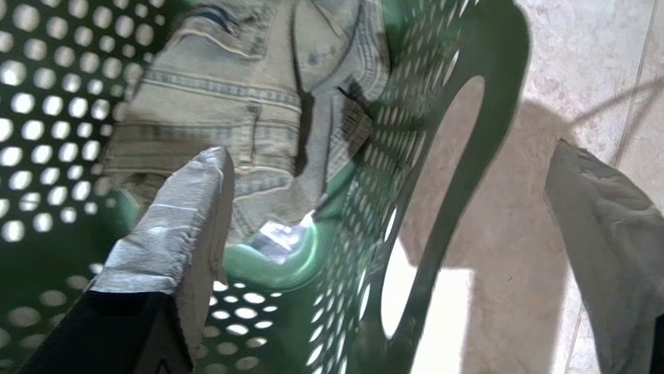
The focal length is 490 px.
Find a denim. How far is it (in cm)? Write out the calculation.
Position in the image: (267, 73)
Edges: (173, 33), (352, 155)
Span in the image = √((352 − 173)² + (155 − 33)²) = 217 px
True span ≈ 18.5 cm
Distance from the camera = focal length × true span ÷ span in the image = 490 × 18.5 ÷ 217 = 41.8 cm
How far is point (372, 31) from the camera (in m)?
0.461
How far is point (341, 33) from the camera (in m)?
0.439
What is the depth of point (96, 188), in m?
0.450
